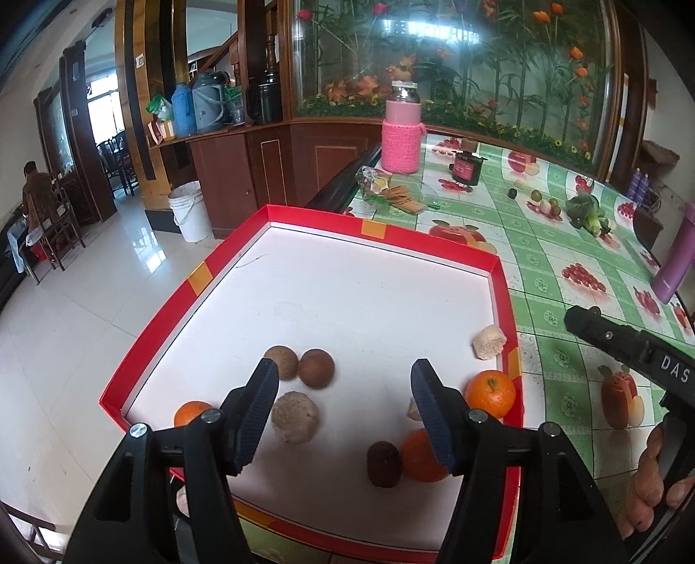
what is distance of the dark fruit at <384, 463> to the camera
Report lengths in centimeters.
12.2 cm
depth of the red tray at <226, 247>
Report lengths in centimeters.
23.4 cm
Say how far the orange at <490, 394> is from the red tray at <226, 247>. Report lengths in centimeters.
24.6 cm
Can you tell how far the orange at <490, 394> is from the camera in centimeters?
13.6 cm
